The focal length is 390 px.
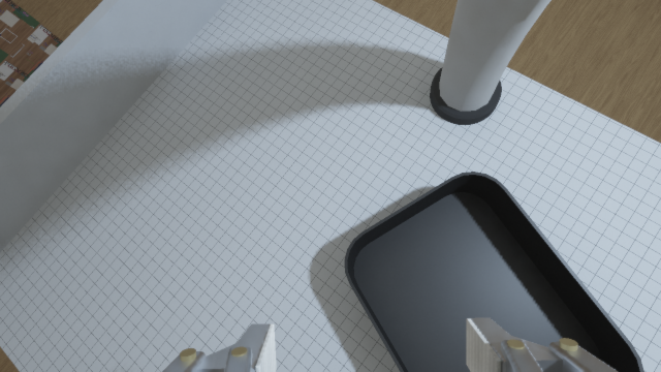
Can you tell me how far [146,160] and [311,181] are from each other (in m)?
0.257

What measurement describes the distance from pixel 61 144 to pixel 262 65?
12.20 inches

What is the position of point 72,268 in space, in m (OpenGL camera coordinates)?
(-0.363, -0.116, -0.544)

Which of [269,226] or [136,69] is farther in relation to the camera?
[136,69]

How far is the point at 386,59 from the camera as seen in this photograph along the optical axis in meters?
0.562

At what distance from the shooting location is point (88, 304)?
52.4 cm

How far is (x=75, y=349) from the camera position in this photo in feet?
1.667

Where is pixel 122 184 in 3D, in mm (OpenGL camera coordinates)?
(-308, 2, -572)

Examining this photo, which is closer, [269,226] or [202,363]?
[202,363]

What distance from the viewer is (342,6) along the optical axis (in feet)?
1.978

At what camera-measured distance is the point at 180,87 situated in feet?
1.992

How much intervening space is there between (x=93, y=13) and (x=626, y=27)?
1.501 m

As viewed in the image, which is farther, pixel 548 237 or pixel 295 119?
pixel 295 119

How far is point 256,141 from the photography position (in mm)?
557

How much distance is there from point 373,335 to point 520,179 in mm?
263

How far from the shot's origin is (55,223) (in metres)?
0.570

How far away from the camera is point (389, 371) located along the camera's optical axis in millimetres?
441

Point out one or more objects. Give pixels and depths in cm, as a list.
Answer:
- bin (472,275): 45.4 cm
